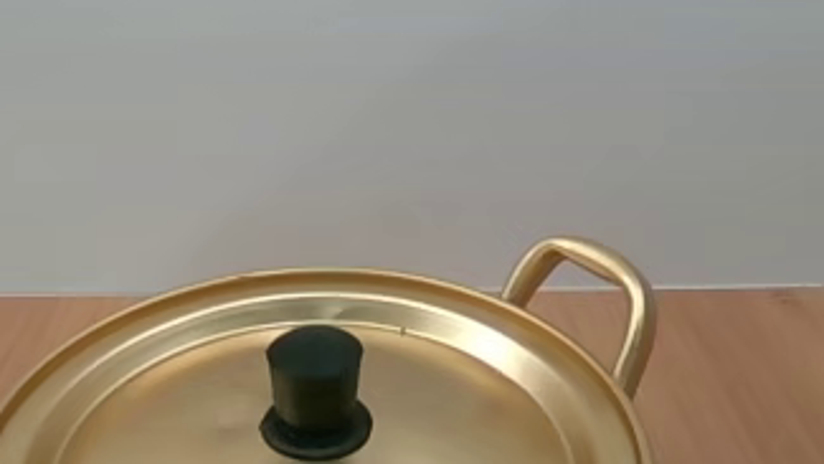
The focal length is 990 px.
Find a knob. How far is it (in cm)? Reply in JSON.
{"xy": [318, 391], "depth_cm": 22.7}
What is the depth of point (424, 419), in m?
0.25
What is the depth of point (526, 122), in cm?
40.3
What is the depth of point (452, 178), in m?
0.42
